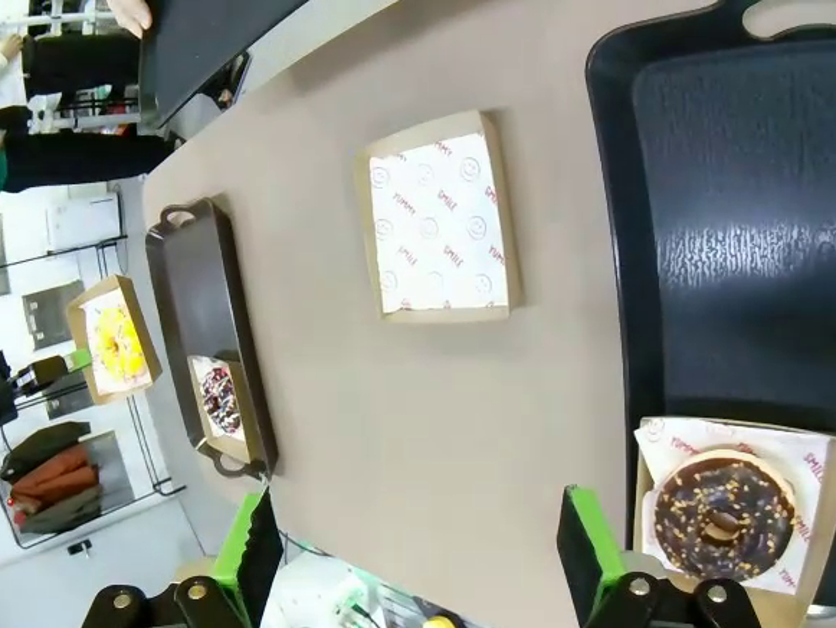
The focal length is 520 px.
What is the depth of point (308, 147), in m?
0.491
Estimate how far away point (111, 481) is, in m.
3.555
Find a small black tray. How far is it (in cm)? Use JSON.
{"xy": [196, 277], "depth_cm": 73.3}
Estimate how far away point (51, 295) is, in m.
3.399
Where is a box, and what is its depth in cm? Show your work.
Location: (429, 183)
Opposite edges: (421, 124), (451, 322)
Size in pixels = √((451 − 421)² + (322 − 124)²) = 200 px
Actual size ≈ 15.7 cm
Depth = focal length × actual size / size in pixels = 520 × 15.7 / 200 = 40.8 cm
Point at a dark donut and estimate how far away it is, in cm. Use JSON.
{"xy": [724, 514], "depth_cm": 26.1}
